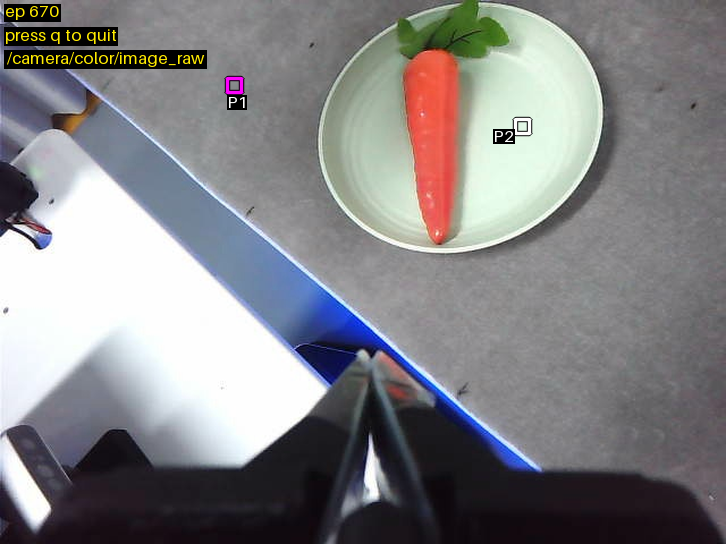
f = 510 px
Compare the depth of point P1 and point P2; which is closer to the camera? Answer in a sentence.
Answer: In the comparison between point P1 and point P2, the closer to the camera is point P2.
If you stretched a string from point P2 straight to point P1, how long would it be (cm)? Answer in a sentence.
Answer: The direct distance between point P2 and point P1 works out to 25.4 cm.
